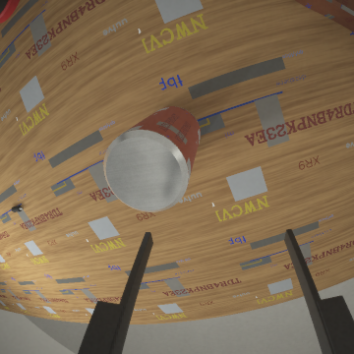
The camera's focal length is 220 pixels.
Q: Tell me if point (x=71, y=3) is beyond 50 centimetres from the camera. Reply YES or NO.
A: NO
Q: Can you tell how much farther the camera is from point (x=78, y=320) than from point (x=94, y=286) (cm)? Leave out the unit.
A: 12.6
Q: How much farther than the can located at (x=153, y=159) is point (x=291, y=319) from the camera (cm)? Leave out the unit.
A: 161.1
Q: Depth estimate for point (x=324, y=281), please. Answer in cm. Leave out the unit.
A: 34.4
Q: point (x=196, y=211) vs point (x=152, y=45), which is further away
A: point (x=196, y=211)
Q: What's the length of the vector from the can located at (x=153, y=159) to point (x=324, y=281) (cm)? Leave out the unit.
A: 42.5
